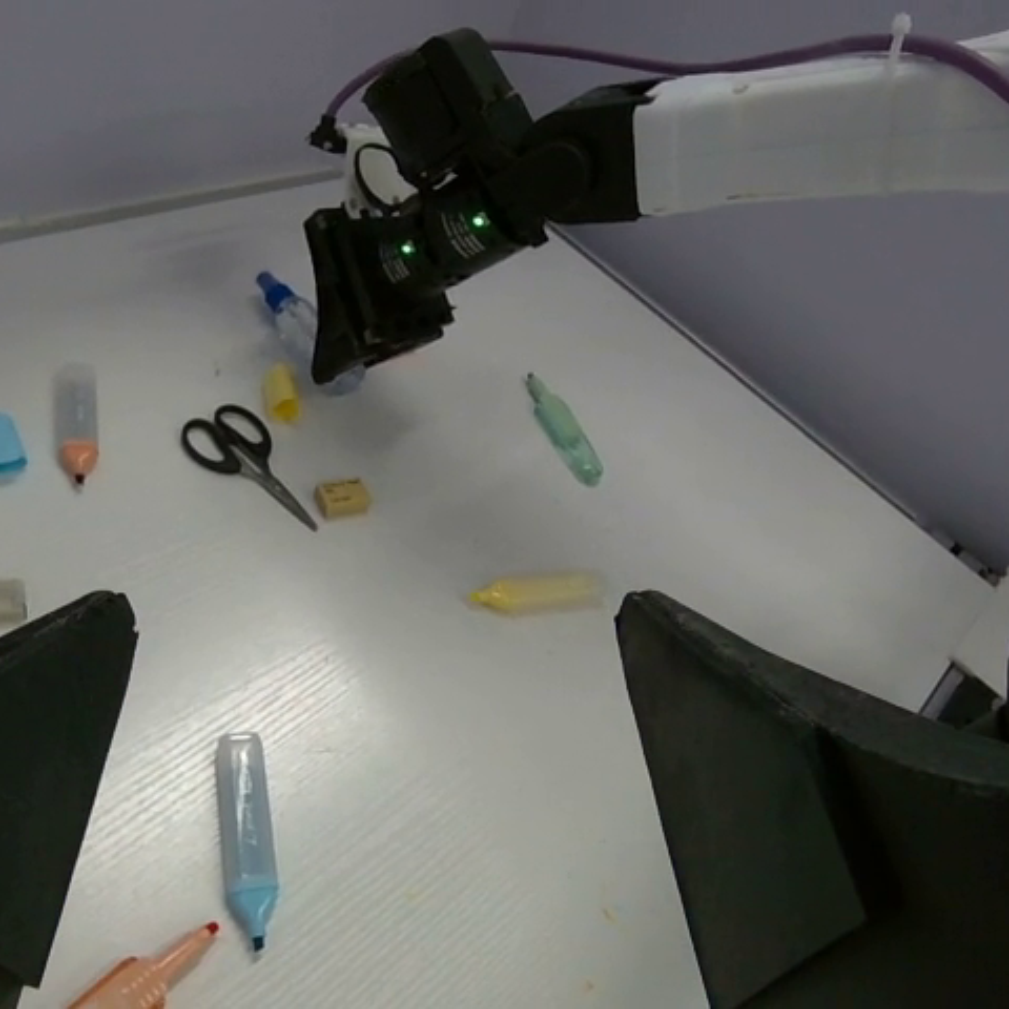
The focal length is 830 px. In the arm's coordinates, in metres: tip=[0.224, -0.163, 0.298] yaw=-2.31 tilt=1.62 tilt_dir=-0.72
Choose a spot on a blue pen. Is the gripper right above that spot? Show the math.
Blue pen: pixel (242, 783)
Going straight down, the gripper lands at: (215, 980)
Gap right in the picture: about 0.000 m
Gap up in the picture: about 0.086 m
Picture right, in the arm's axes = (cos(yaw), sin(yaw)) = (cos(-2.31), sin(-2.31)) = (-0.674, -0.739)
Picture up, in the arm's axes = (-sin(yaw), cos(yaw)) = (0.739, -0.674)
Move = gap right * picture right + gap up * picture up = 0.000 * (-0.674, -0.739) + 0.086 * (0.739, -0.674) = (0.064, -0.058) m
New position = tip + move = (0.224, -0.163) + (0.064, -0.058) = (0.288, -0.221) m
Distance to move = sqrt(0.064^2 + (-0.058)^2) = 0.086 m
Lined up (within 0.02 m)? 0.086 >= 0.02, so no
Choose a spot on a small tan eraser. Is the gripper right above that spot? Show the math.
Small tan eraser: pixel (341, 499)
Going straight down, the gripper lands at: (215, 980)
Gap right in the picture: about 0.039 m
Gap up in the picture: about 0.283 m
Picture right, in the arm's axes = (cos(yaw), sin(yaw)) = (cos(-2.31), sin(-2.31)) = (-0.674, -0.739)
Picture up, in the arm's axes = (-sin(yaw), cos(yaw)) = (0.739, -0.674)
Move = gap right * picture right + gap up * picture up = 0.039 * (-0.674, -0.739) + 0.283 * (0.739, -0.674) = (0.183, -0.220) m
New position = tip + move = (0.224, -0.163) + (0.183, -0.220) = (0.407, -0.383) m
Distance to move = sqrt(0.183^2 + (-0.220)^2) = 0.286 m
Lined up (within 0.02 m)? 0.286 >= 0.02, so no
